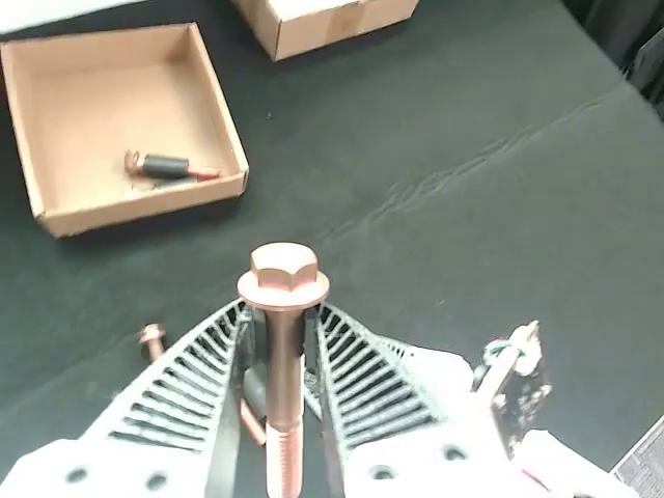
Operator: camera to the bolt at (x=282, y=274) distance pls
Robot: Maybe 12 cm.
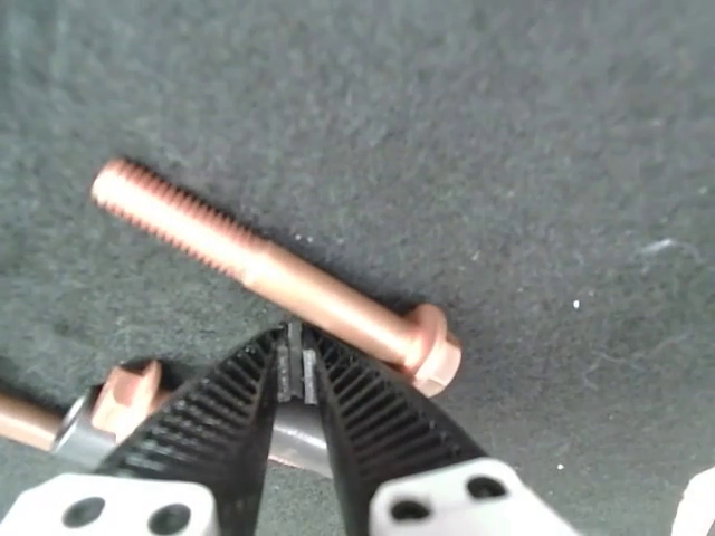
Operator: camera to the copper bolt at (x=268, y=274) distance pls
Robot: Maybe 12 cm.
